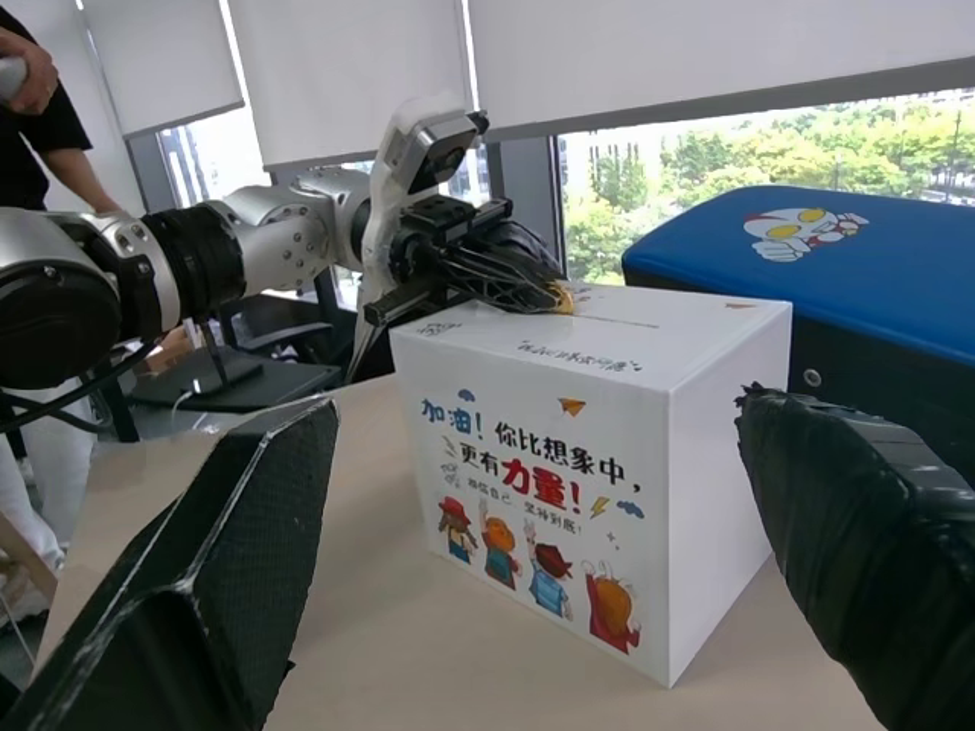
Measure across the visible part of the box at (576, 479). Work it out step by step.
Physical size ≈ 17.7 cm
Endpoints: (562, 626), (596, 287)
Size in the image = √((596 − 562)² + (626 − 287)²) = 341 px
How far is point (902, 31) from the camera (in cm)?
62.7
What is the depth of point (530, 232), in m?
0.35
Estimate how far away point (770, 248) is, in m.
0.45
